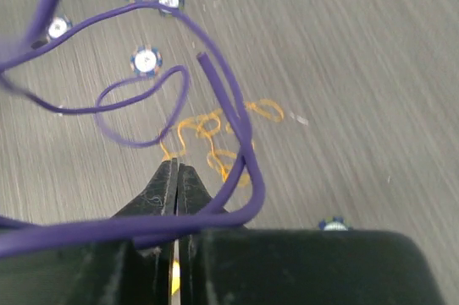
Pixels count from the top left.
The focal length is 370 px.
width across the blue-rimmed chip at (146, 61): 4 centimetres
